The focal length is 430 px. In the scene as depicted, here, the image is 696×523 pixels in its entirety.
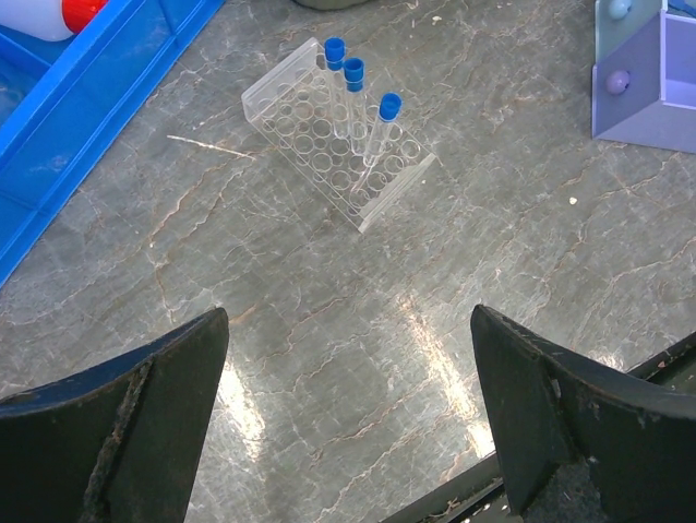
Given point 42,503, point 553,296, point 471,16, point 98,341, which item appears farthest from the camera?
point 471,16

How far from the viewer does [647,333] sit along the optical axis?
1.182 feet

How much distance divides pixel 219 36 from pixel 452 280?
0.276 metres

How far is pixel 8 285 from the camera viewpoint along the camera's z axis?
11.92 inches

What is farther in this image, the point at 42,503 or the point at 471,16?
the point at 471,16

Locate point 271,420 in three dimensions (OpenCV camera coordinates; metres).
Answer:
(-0.056, 0.116, 0.311)

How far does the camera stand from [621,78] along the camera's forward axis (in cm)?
34.6

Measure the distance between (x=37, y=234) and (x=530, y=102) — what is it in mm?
413

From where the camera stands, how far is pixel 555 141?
378mm

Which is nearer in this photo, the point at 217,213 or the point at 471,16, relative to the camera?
the point at 217,213

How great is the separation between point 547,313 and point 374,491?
0.197m

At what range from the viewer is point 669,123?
0.342 meters

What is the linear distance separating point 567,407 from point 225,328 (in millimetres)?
109

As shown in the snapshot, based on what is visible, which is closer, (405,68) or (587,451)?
(587,451)

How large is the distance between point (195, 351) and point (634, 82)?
0.390 m

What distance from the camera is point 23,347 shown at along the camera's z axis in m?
0.298

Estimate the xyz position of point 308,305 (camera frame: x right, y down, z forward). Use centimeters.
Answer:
(-3.0, 3.3, 32.7)

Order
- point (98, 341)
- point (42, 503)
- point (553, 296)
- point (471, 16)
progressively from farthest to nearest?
point (471, 16)
point (553, 296)
point (98, 341)
point (42, 503)

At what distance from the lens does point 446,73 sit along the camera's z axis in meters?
0.374

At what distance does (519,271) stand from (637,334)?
11.8 cm

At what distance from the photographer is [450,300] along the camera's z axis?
0.342m

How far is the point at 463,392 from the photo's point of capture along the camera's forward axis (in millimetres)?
332

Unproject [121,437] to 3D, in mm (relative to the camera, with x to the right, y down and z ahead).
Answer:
(-43, 34, 81)
